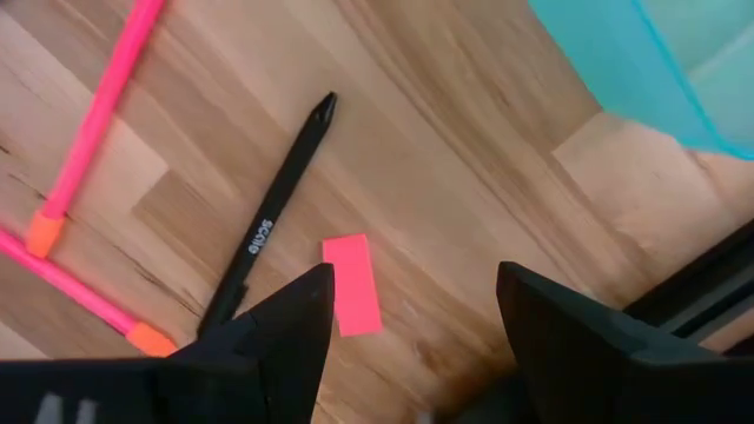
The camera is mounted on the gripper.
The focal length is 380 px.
gripper advance to level with the black pen:
7 cm
sideways and up-down fingertip shift to the pink eraser:
left by 3 cm, down by 5 cm
measured depth of the pink eraser:
19 cm
required lateral move for the black pen:
left
